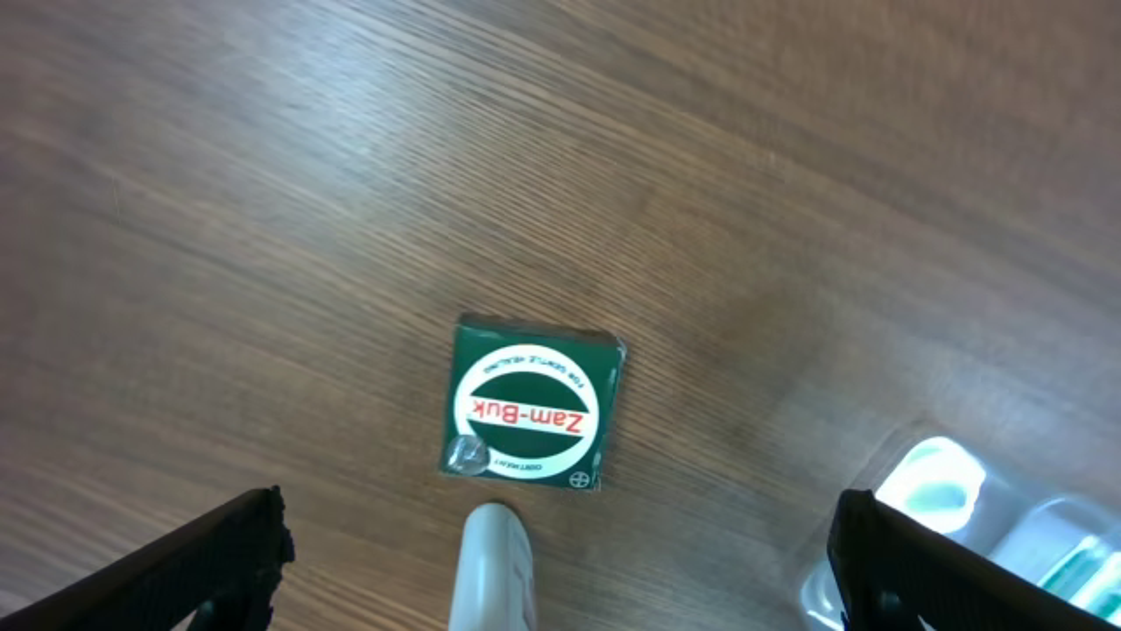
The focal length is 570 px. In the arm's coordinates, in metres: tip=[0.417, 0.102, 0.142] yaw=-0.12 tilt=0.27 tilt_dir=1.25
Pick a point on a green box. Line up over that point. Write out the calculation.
Green box: pixel (535, 370)
Where the gripper would land: (540, 343)
Error right in the picture: about -0.002 m
Error up in the picture: about -0.010 m
Picture right, in the arm's axes = (cos(yaw), sin(yaw)) = (cos(-0.12), sin(-0.12)) = (0.993, -0.120)
Picture up, in the arm's axes = (-sin(yaw), cos(yaw)) = (0.120, 0.993)
Move = error right * picture right + error up * picture up = -0.002 * (0.993, -0.120) + (-0.010) * (0.120, 0.993) = (-0.003, -0.010) m
New position = tip + move = (0.417, 0.102) + (-0.003, -0.010) = (0.414, 0.092) m
Length of the move = sqrt((-0.003)^2 + (-0.010)^2) = 0.010 m
Lined up before moving (within 0.02 m)? 0.010 < 0.02, so yes
